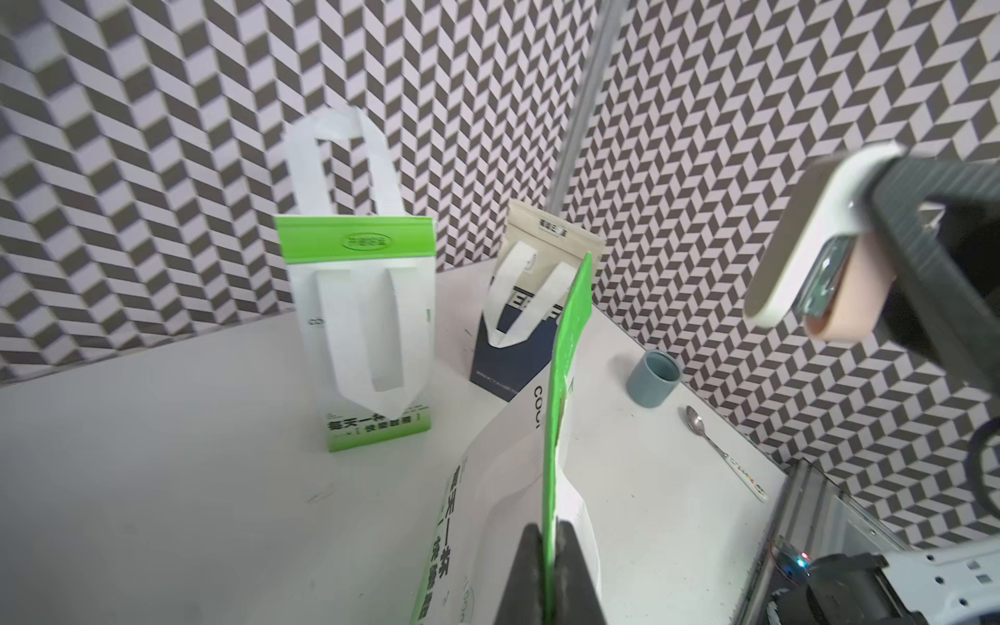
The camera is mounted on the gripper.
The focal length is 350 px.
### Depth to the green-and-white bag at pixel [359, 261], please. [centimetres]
30.4 cm

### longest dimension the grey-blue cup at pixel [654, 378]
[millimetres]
100 mm

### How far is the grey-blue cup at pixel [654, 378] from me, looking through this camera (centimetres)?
57.6 cm

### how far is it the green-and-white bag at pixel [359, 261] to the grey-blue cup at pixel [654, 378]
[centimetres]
46.2 cm

